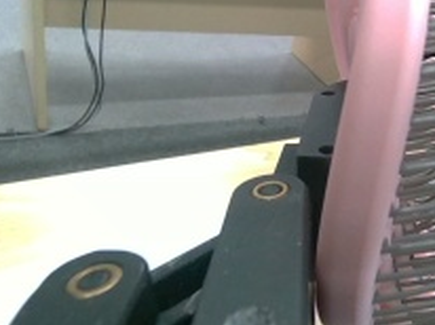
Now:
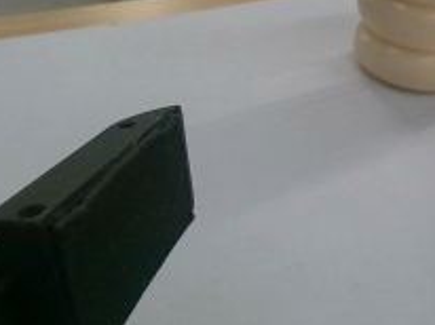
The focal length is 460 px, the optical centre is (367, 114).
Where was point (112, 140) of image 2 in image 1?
on the gripper
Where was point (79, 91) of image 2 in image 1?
out of view
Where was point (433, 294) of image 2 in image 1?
out of view
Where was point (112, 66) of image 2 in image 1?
out of view
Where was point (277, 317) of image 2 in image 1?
out of view
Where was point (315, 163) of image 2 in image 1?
out of view
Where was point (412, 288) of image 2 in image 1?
out of view
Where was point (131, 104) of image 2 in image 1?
out of view
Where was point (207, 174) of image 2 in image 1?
out of view
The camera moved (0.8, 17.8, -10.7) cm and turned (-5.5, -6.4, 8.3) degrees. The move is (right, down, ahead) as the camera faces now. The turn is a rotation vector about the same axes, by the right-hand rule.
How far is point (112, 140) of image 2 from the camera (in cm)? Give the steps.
Same point in image 1: it moves with the camera, so can't triangulate
Depth ~ 7.5 cm
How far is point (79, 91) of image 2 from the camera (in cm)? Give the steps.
Same point in image 1: out of view, so can't triangulate
Depth ~ 29.7 cm
